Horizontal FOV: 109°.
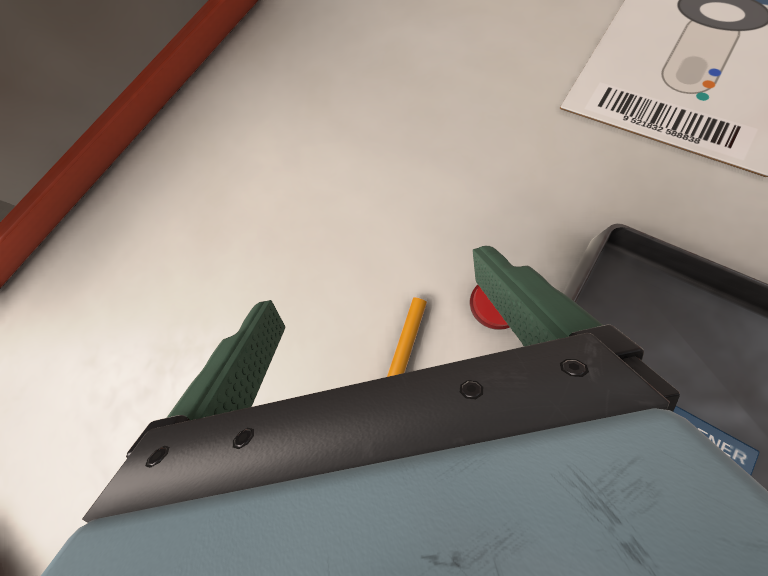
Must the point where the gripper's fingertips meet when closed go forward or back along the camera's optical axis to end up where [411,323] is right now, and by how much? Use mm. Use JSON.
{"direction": "forward", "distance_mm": 134}

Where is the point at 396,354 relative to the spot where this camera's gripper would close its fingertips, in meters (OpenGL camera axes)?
(0.018, -0.067, -0.130)

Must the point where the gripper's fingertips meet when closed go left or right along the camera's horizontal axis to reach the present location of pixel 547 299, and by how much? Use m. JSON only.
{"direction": "right", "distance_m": 0.061}

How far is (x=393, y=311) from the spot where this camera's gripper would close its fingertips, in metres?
0.159

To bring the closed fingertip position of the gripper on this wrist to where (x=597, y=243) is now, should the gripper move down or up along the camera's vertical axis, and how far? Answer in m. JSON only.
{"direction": "up", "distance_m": 0.045}

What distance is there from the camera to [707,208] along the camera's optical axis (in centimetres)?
29.1

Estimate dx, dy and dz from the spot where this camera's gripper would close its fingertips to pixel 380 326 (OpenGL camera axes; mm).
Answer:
(2, -41, -153)

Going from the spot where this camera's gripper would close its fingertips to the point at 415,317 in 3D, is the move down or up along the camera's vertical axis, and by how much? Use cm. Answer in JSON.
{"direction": "down", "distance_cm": 3.0}

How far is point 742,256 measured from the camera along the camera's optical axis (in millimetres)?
274

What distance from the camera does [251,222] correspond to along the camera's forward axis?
366 millimetres

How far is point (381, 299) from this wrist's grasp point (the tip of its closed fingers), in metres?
0.162

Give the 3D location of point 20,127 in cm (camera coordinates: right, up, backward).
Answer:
(-92.3, 40.7, -70.2)

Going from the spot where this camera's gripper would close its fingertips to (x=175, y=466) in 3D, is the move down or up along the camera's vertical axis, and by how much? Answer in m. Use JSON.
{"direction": "down", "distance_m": 0.037}

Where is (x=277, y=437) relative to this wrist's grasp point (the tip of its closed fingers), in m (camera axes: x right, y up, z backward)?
(-0.017, -0.031, 0.094)

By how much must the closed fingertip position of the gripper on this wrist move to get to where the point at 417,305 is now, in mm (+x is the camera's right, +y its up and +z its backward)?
(41, -17, -138)

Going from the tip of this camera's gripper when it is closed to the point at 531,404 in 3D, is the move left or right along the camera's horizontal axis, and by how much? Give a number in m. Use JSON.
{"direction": "right", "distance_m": 0.033}

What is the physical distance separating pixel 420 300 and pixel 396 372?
0.254 ft

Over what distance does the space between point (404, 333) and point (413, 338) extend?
11 millimetres

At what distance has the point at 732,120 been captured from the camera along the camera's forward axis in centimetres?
30.8

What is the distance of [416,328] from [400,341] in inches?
0.84
